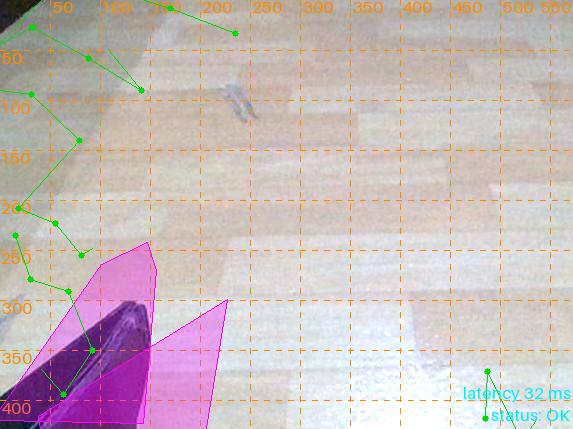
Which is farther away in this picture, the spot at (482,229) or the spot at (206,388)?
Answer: the spot at (482,229)
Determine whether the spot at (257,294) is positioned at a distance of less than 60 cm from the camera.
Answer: no
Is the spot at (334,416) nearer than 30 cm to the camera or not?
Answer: no
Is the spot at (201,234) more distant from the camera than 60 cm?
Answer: yes
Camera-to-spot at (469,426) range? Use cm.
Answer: 70.4 cm
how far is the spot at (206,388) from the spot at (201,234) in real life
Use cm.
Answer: 29.5 cm
